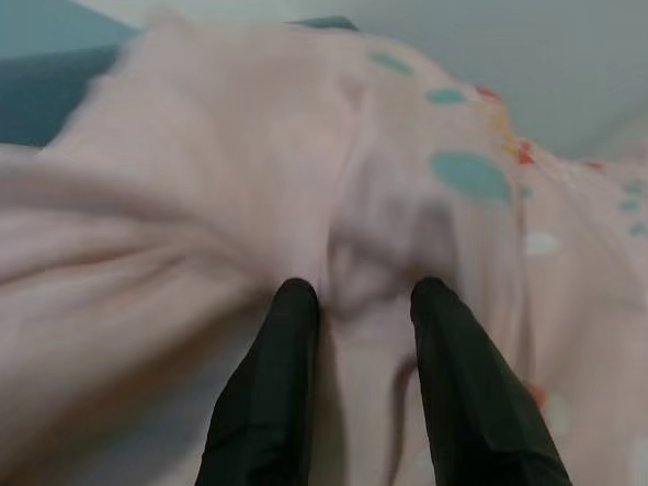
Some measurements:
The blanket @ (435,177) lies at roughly 10 cm from the camera.
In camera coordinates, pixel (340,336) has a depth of 10 cm.
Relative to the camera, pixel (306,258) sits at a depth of 11 cm.
